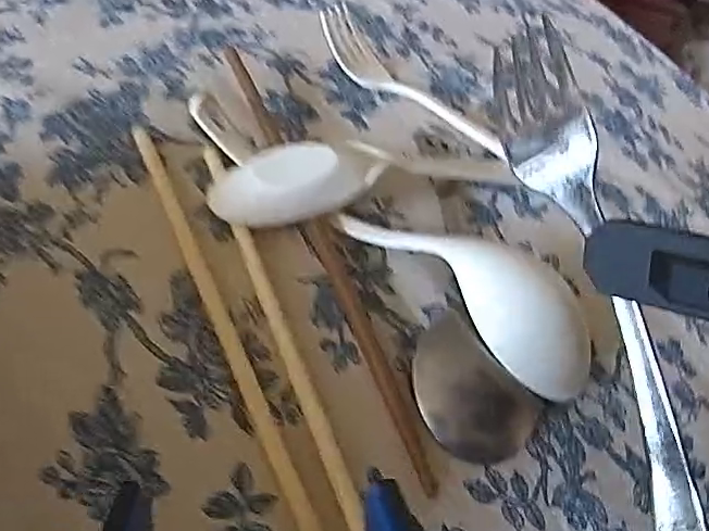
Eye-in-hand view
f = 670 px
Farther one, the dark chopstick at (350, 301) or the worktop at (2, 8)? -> worktop
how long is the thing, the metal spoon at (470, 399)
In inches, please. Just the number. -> 1.8
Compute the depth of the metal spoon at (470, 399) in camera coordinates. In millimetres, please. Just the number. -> 190
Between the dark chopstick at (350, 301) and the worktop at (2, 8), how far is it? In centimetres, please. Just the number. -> 25.4
